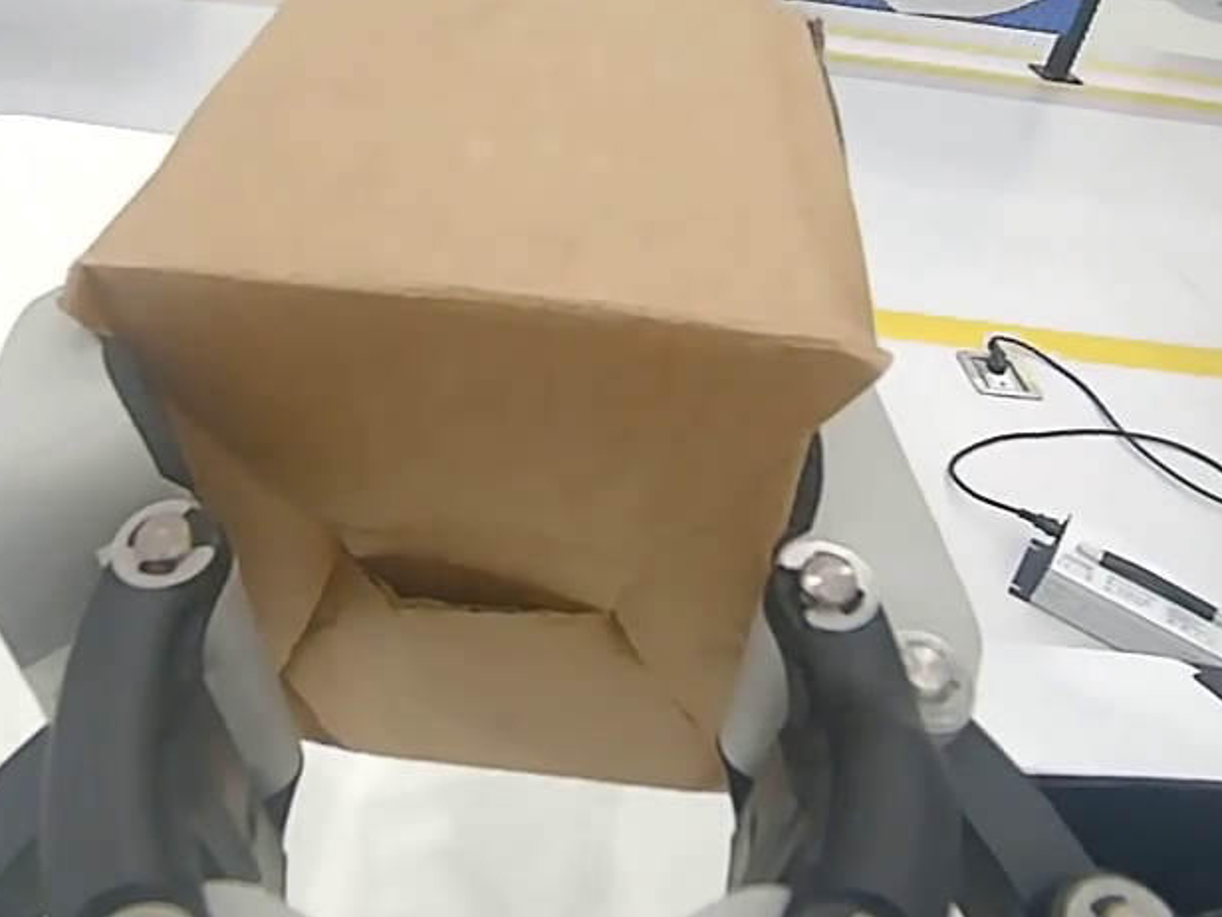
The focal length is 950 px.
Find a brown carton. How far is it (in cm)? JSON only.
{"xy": [492, 284], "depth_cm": 8.7}
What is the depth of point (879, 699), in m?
0.080
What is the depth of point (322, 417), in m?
0.098
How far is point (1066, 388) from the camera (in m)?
1.666
